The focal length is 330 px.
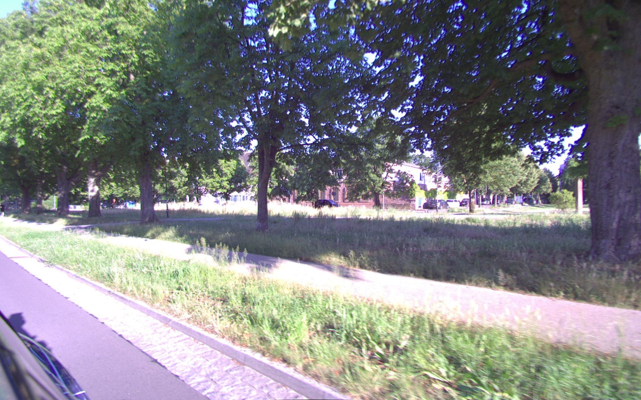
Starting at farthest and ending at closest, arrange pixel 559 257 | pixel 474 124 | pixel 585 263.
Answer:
pixel 474 124
pixel 559 257
pixel 585 263

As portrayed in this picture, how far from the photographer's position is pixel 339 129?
11.7 m

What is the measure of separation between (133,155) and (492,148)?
16.8 meters

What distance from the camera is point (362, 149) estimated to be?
12.5m

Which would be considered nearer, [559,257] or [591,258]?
[591,258]

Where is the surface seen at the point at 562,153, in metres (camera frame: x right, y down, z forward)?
(7.12, -1.29, 9.61)

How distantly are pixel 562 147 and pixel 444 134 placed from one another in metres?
3.73

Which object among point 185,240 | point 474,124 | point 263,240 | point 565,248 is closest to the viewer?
point 565,248

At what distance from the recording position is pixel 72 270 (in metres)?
7.53

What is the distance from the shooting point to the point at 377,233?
11849mm

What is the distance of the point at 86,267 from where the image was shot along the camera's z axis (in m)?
7.46

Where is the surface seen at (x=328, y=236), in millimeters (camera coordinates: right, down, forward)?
(399, 1143, 10493)

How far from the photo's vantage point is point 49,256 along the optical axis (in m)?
9.38

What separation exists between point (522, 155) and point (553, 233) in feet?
8.95

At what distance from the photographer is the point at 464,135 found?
8.40m

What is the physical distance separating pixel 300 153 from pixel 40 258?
8661 mm

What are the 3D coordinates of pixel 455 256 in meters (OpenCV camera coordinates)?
(2.91, 1.16, 6.93)

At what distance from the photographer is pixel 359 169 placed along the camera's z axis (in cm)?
1344

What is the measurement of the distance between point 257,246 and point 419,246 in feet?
14.6

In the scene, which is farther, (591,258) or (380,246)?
(380,246)

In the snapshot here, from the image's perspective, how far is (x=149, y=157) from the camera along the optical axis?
60.9ft

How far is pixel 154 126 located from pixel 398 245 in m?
11.9

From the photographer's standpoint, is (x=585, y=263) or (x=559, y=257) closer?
(x=585, y=263)
